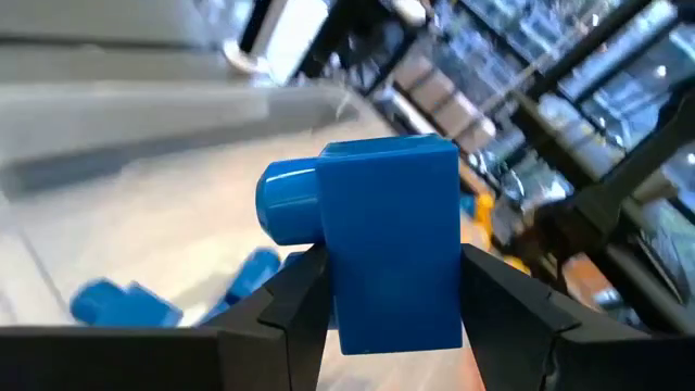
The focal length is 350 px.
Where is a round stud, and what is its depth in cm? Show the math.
Location: (289, 201)
Edges: (285, 160), (290, 245)
Apparent span = √((290 − 285)² + (245 − 160)²) = 85 px
Actual span ≈ 2.6 cm
Depth = focal length × actual span ÷ apparent span = 350 × 2.6 ÷ 85 = 10.7 cm
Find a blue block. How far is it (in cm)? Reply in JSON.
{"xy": [392, 239], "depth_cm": 9.6}
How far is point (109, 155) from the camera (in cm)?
30.6
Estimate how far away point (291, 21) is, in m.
2.313
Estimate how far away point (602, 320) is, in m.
0.061
